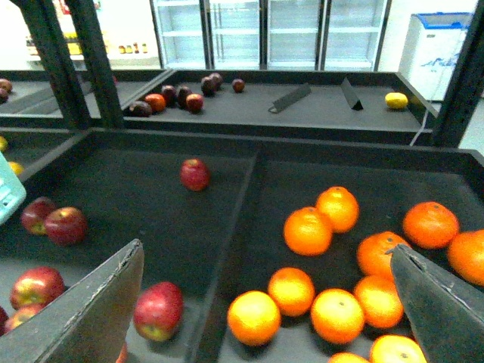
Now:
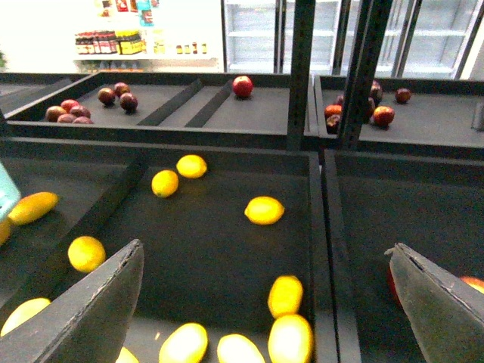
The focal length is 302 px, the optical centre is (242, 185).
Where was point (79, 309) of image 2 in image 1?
on the gripper
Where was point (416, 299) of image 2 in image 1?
on the gripper
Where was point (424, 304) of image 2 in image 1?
on the gripper
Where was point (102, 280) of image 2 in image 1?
on the gripper
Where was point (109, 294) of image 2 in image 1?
on the gripper
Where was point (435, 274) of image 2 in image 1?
on the gripper
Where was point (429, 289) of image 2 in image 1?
on the gripper
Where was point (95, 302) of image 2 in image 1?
on the gripper
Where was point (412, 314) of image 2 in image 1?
on the gripper
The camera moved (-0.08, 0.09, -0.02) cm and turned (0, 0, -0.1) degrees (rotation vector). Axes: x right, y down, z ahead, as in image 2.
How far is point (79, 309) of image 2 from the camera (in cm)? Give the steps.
Match in image 1: it moves with the camera, so can't triangulate
Depth ≈ 6.8 cm
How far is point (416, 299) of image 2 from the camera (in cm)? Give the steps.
Match in image 1: it moves with the camera, so can't triangulate
Depth ≈ 8.7 cm
